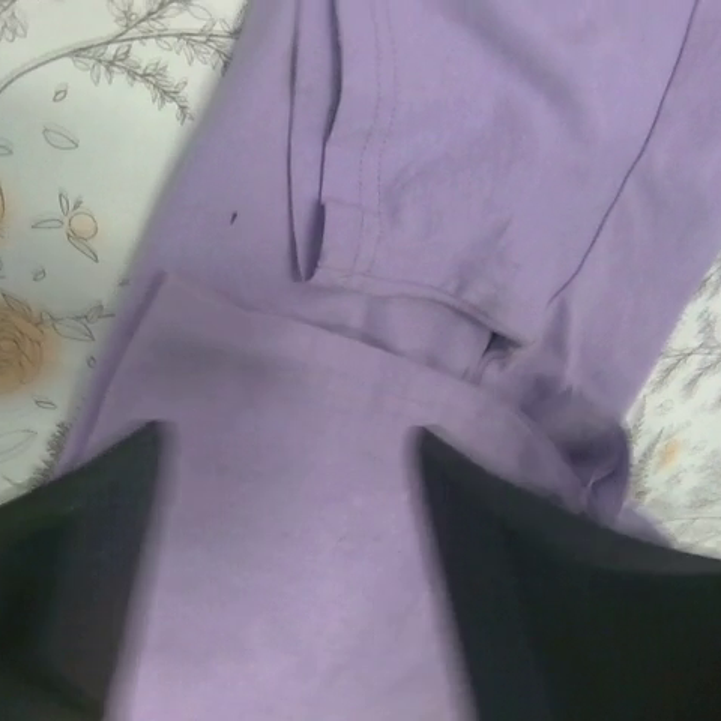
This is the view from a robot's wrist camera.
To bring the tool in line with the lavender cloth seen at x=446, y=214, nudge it right.
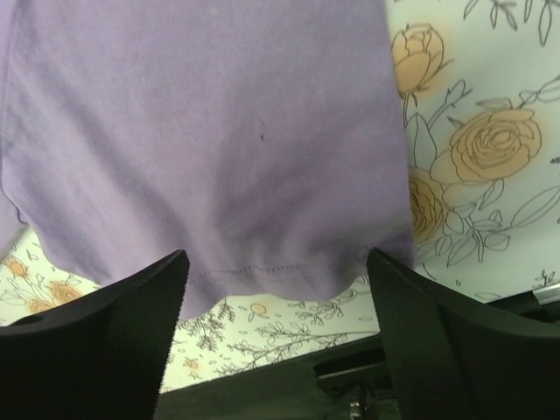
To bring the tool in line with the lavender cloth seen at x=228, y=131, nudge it left.
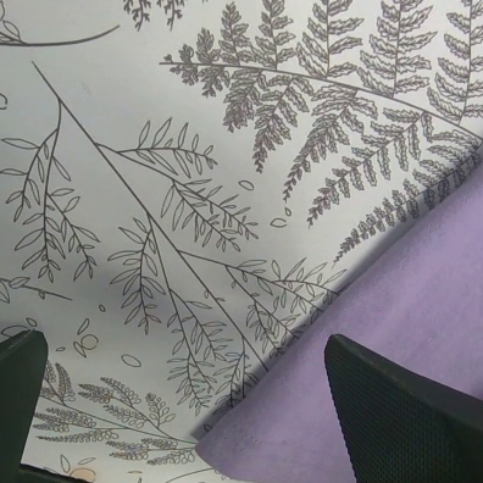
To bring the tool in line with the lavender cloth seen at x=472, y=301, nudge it right.
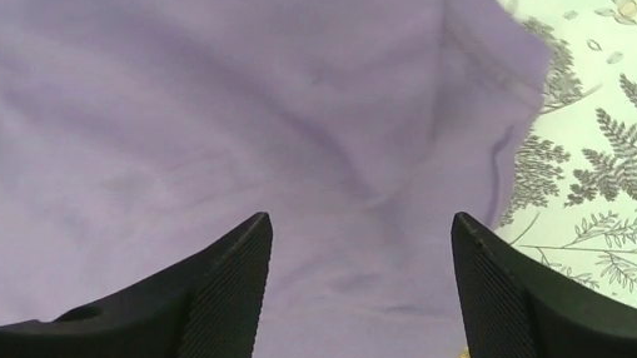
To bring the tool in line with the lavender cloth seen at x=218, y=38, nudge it left.
